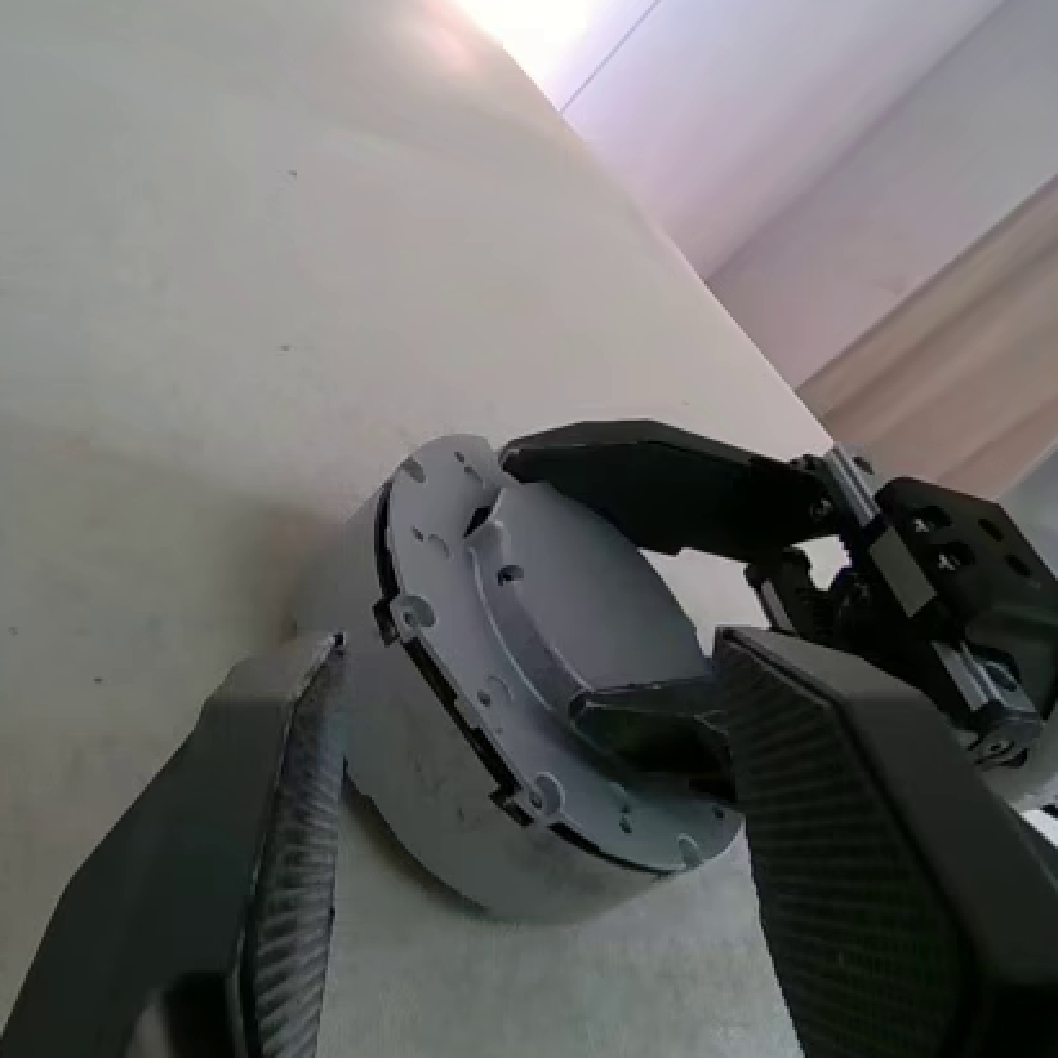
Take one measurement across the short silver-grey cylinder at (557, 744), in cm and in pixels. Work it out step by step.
Physical span ~ 8.4 cm
Endpoints: (368, 502), (660, 876)
Apparent span = sqrt((660 - 368)**2 + (876 - 502)**2) = 474 px
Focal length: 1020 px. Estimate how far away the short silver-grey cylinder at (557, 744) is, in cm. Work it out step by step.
Distance = focal length * physical span / apparent span = 1020 * 8.4 / 474 = 18.1 cm
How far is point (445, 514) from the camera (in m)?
0.196
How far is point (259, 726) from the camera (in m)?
0.078
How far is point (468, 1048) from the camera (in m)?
0.176
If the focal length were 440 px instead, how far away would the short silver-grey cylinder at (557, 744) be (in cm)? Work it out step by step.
Distance = focal length * physical span / apparent span = 440 * 8.4 / 474 = 7.8 cm
